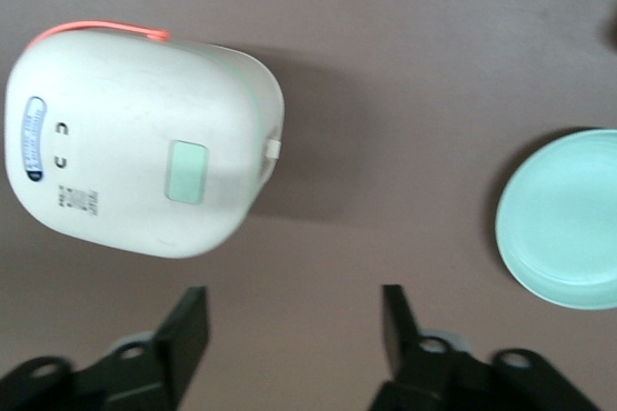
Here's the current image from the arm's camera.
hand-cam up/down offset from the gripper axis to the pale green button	0.019m up
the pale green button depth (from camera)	0.299m
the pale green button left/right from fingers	0.089m left
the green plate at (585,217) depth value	0.452m
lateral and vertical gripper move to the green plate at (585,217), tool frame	0.285m right; 0.061m down
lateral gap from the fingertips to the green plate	0.285m right
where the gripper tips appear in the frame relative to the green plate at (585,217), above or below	below
